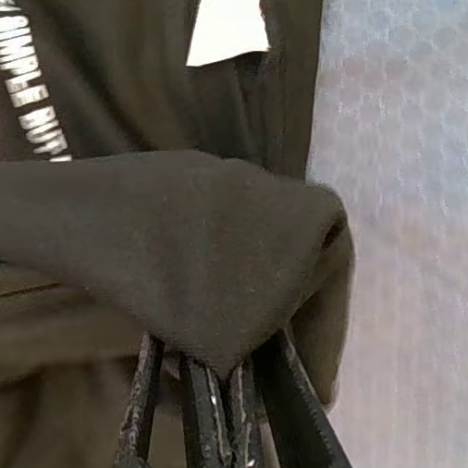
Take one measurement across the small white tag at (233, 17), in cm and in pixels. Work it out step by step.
Physical size ≈ 2.1 cm
Edges: (195, 22), (262, 14)
Size in pixels = sqrt((262 - 195)^2 + (22 - 14)^2) = 67 px
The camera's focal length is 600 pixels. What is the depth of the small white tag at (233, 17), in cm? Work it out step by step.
Depth = focal length * physical size / size in pixels = 600 * 2.1 / 67 = 18.8 cm
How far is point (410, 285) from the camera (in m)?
0.200
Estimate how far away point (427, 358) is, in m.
0.204
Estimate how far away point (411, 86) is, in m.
0.185
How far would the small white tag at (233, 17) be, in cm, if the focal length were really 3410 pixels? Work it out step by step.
Depth = focal length * physical size / size in pixels = 3410 * 2.1 / 67 = 106.9 cm
